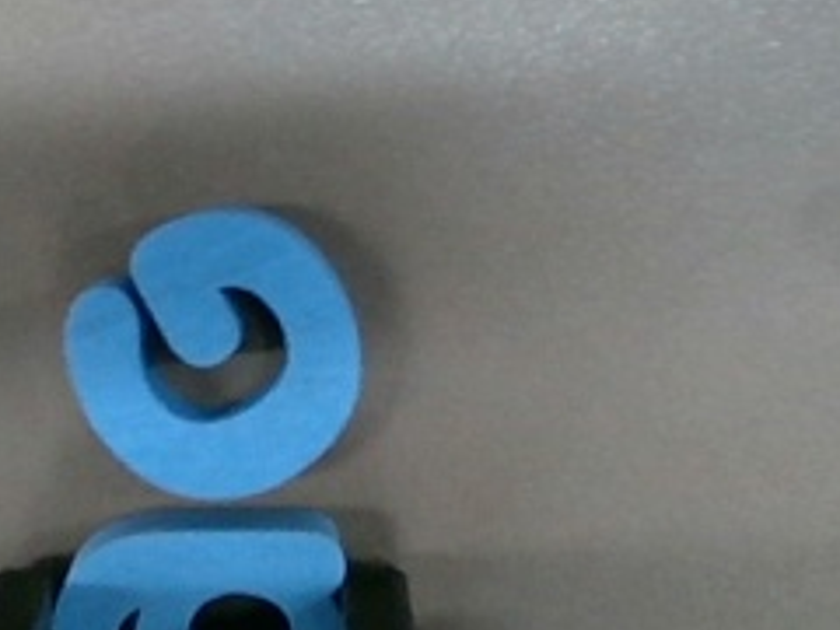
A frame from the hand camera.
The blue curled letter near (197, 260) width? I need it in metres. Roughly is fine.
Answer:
0.03 metres
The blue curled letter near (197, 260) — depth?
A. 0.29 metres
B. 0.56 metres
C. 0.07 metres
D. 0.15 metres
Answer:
D. 0.15 metres
